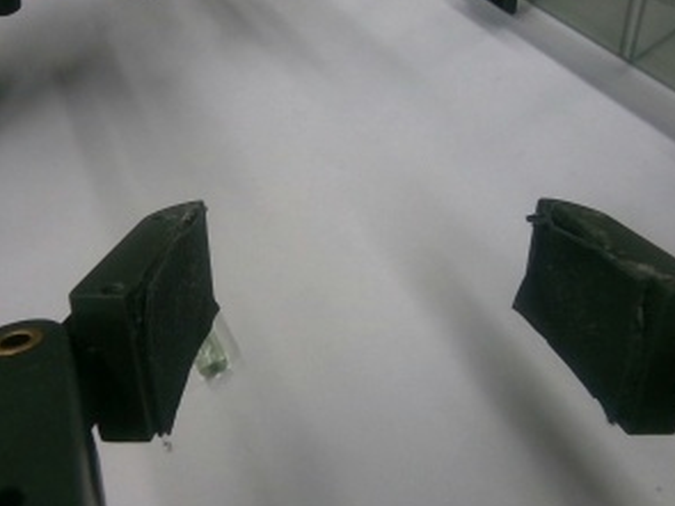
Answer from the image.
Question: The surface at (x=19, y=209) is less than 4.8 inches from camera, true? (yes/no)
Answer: No.

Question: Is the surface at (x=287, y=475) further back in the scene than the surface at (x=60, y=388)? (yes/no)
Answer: Yes.

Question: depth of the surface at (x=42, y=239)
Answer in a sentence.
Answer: That's 9.3 inches.

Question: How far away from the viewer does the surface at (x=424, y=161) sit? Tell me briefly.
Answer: Around 7.1 inches.

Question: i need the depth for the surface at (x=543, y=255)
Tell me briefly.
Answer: About 3.4 inches from the camera.

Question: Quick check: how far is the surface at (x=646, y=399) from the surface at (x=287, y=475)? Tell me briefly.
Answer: Around 4.3 inches, point to point.

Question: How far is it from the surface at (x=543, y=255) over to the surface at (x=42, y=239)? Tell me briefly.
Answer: Around 9.2 inches.

